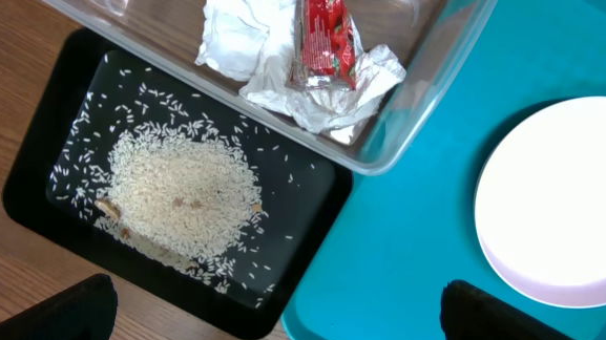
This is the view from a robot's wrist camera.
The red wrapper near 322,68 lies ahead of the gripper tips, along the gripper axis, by 20.6 cm.
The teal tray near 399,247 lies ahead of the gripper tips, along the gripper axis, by 19.2 cm.
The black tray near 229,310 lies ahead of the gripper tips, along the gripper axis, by 16.9 cm.
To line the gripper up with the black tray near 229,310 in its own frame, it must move 19.5 cm down.
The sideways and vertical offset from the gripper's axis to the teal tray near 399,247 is 11.5 cm right and 13.6 cm down.
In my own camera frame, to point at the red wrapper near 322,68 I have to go up.
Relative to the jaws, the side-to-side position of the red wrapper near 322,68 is 3.4 cm right.
